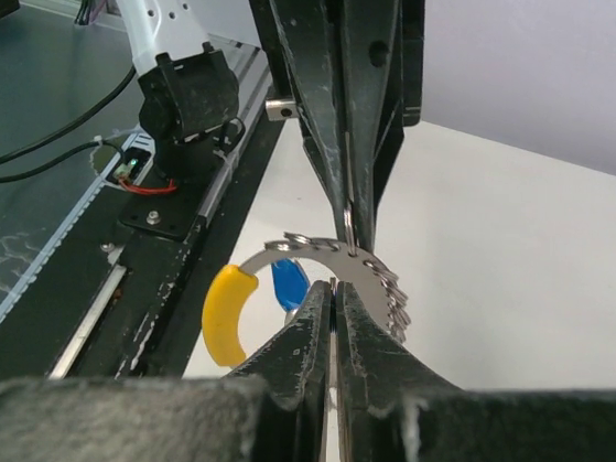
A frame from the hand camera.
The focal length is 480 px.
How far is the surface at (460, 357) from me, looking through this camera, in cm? 46.3
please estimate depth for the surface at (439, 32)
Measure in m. 0.690
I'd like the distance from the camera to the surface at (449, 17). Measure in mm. 672
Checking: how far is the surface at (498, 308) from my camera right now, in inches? 20.1
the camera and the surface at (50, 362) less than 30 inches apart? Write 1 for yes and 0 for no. 1
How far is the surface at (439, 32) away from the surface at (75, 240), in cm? 56.0
